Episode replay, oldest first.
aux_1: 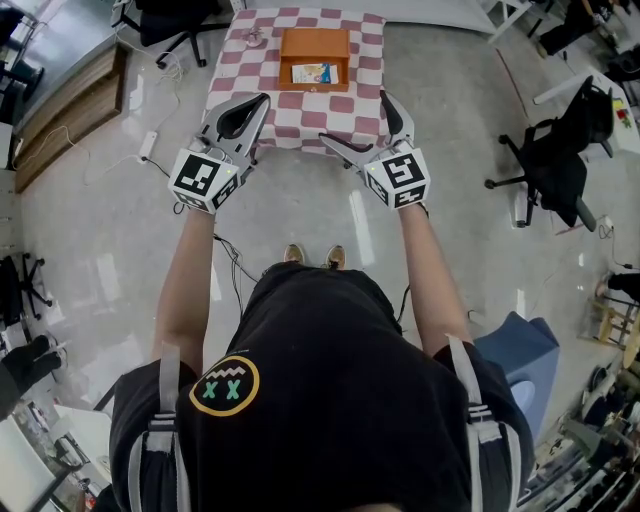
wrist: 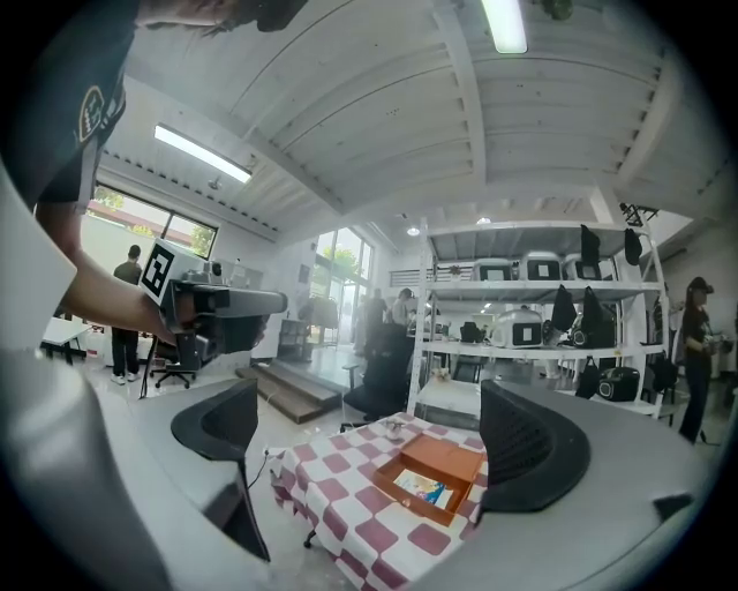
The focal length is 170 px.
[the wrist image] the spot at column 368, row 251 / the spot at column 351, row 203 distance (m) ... 3.67
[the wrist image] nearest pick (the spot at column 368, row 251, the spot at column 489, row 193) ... spot at column 489, row 193
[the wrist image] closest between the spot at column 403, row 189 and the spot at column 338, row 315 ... spot at column 403, row 189
